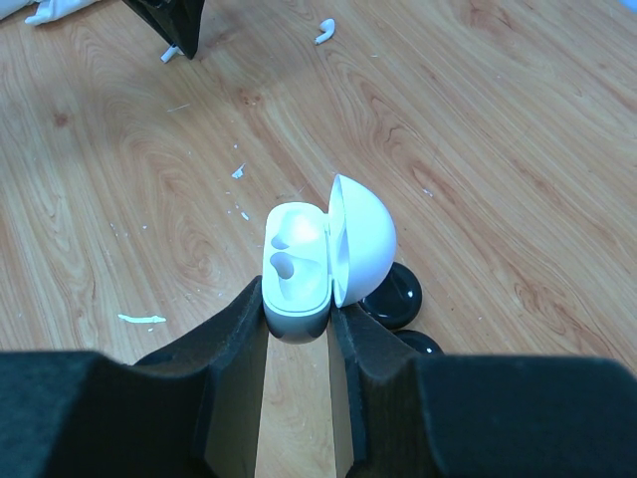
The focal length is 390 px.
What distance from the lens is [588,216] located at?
318 millimetres

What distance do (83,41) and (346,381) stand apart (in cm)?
46.1

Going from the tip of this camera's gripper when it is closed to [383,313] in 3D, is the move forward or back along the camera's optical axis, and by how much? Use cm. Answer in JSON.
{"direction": "forward", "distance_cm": 10.9}

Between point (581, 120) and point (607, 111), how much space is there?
3.2 cm

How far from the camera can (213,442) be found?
65mm

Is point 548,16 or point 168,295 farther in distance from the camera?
point 548,16

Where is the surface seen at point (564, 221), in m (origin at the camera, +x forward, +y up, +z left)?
(0.315, 0.012, -0.205)

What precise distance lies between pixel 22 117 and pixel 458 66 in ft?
1.366

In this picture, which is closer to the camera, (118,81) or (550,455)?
(550,455)

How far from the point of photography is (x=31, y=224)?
0.301 meters

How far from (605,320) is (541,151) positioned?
15.2 centimetres

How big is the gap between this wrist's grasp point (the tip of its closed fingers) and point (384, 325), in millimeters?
127

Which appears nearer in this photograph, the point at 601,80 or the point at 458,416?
the point at 458,416

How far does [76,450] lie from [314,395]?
238 mm

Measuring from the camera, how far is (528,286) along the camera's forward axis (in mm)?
291

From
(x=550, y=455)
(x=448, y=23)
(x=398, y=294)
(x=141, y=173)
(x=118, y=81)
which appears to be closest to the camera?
(x=550, y=455)

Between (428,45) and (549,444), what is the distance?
1.444ft

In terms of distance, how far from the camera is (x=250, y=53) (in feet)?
1.273

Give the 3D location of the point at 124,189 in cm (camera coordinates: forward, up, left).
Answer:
(31.7, 3.8, 15.7)

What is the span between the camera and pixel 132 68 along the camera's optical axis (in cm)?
37.5

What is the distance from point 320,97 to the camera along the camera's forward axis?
36.6 cm

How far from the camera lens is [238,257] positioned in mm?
294

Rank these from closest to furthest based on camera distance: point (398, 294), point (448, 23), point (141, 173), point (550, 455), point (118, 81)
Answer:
1. point (550, 455)
2. point (398, 294)
3. point (141, 173)
4. point (118, 81)
5. point (448, 23)

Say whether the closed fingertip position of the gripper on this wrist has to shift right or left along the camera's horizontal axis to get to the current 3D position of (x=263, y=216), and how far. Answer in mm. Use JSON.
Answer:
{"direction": "left", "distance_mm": 35}

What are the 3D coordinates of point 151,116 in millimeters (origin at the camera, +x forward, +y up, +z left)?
(350, 110, 149)

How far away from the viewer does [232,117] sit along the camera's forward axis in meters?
0.353

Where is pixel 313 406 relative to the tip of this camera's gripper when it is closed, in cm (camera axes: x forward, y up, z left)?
(10.2, -9.1, -0.5)
